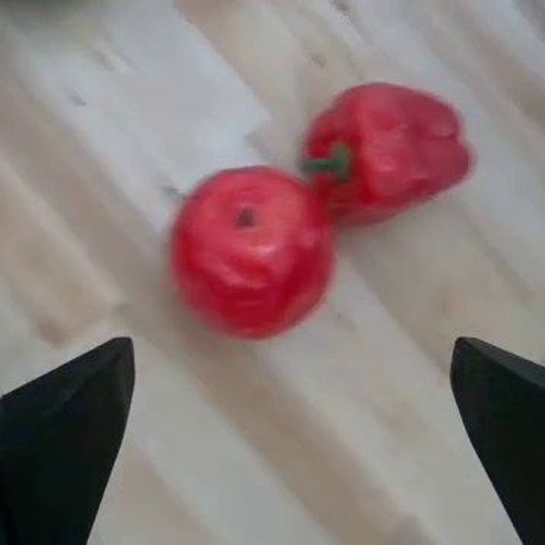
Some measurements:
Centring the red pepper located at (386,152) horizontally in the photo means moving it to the left.
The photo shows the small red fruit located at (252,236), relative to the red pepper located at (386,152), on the left.
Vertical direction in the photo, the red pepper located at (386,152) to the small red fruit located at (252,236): down.
